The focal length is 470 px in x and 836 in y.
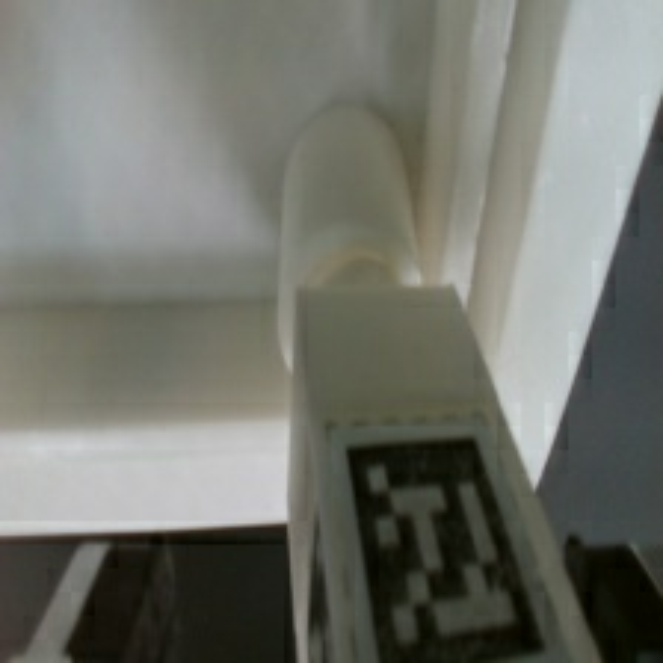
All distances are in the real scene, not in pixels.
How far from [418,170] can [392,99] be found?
1.3cm

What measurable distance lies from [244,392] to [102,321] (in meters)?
0.044

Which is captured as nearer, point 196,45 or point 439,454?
point 439,454

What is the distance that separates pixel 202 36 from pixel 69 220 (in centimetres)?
4.8

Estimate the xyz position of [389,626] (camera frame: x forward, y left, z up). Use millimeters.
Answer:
(54, -6, -20)

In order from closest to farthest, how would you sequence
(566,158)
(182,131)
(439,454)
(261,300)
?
(439,454)
(566,158)
(182,131)
(261,300)

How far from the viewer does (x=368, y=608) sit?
0.055 m

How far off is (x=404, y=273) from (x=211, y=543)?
0.128 meters

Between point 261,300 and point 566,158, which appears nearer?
point 566,158

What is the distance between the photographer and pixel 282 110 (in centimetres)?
11.3

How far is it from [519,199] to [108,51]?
91mm

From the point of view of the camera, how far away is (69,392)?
12.2 cm

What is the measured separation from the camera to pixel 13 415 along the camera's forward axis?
11.9 cm

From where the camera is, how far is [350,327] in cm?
7.9

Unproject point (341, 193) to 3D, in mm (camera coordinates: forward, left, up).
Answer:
(99, -1, 16)

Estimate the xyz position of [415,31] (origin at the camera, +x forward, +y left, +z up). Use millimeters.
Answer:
(107, -18, 38)

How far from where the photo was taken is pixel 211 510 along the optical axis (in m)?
0.130

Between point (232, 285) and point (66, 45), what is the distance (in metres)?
0.051

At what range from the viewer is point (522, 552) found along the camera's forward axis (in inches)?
2.39

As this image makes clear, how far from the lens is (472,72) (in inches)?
3.30

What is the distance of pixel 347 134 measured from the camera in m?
0.108

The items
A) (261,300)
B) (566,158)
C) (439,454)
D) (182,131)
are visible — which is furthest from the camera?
(261,300)

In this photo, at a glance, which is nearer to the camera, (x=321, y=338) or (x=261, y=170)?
(x=321, y=338)
